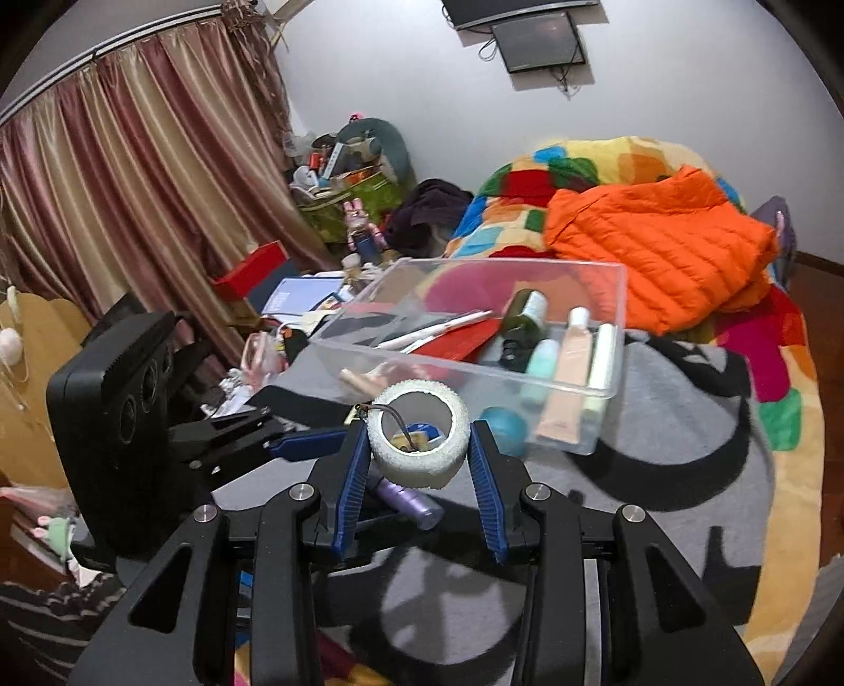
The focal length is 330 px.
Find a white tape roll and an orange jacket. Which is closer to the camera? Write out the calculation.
White tape roll: pixel (422, 467), depth ≈ 10.4 cm
Orange jacket: pixel (659, 254), depth ≈ 38.2 cm
Comparison: 10.4 < 38.2
Closer to the camera: white tape roll
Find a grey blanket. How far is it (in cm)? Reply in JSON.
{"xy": [659, 475], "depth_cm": 16.7}
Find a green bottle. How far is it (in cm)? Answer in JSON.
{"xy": [522, 317], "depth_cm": 28.2}
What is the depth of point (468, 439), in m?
0.11
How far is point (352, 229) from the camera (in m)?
1.25
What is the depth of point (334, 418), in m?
0.31
